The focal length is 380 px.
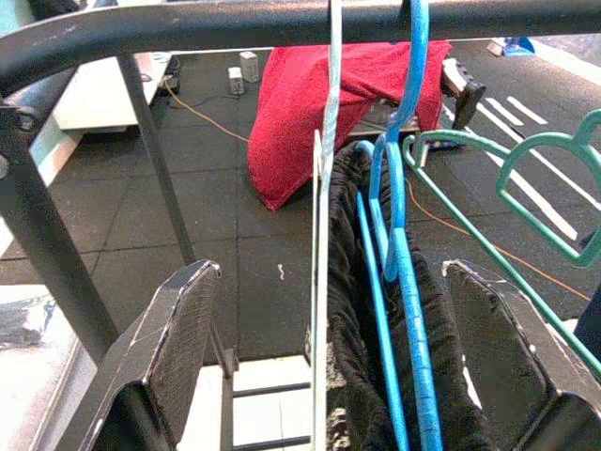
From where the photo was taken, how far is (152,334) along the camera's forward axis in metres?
0.076

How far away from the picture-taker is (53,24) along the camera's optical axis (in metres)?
0.144

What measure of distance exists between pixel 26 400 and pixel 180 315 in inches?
29.96

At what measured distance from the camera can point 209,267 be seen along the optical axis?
0.107m

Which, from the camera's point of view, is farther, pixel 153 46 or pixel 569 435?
pixel 153 46

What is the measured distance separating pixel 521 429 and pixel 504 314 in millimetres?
22

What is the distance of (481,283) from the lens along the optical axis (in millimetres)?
93

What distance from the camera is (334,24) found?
152 millimetres

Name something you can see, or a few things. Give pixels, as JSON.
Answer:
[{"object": "white hanger", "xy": [324, 236]}, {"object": "blue hanger", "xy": [399, 244]}]

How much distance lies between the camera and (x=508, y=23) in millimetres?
166

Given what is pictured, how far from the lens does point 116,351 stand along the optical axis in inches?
2.90

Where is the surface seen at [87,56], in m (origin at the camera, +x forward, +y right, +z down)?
(0.152, -0.088, -0.067)

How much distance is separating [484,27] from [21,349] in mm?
877

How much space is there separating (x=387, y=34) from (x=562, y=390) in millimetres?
144

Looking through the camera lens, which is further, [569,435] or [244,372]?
[244,372]

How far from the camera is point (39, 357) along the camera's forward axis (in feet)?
2.283

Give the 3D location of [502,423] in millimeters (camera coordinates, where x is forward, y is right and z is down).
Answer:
(79, 41, 41)

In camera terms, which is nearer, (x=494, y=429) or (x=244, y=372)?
(x=494, y=429)
